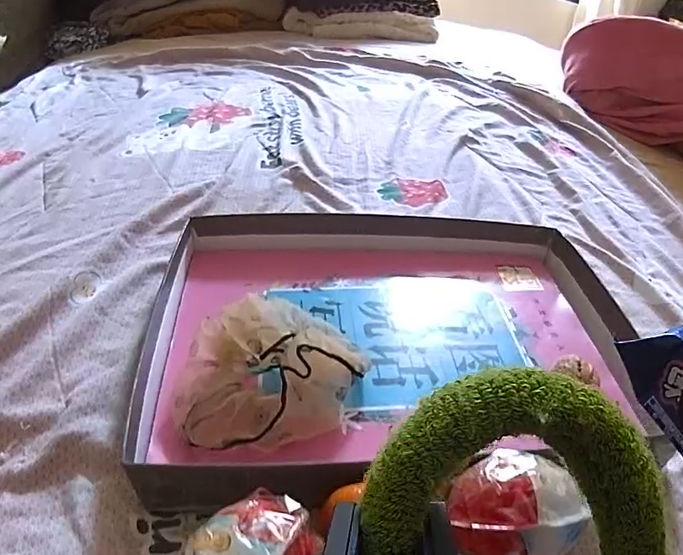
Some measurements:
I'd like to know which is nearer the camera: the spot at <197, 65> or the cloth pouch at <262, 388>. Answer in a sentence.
In the comparison between the spot at <197, 65> and the cloth pouch at <262, 388>, the closer to the camera is the cloth pouch at <262, 388>.

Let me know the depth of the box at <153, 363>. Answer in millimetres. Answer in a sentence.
The box at <153, 363> is at a depth of 278 mm.

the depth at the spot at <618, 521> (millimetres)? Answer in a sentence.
Seen from the camera, the spot at <618, 521> lies at a depth of 87 mm.

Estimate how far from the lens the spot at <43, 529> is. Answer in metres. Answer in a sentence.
Looking through the camera, the spot at <43, 529> is about 0.203 m away.

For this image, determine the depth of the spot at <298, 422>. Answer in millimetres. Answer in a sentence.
The distance between the lens and the spot at <298, 422> is 240 mm.

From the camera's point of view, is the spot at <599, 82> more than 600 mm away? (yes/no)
yes

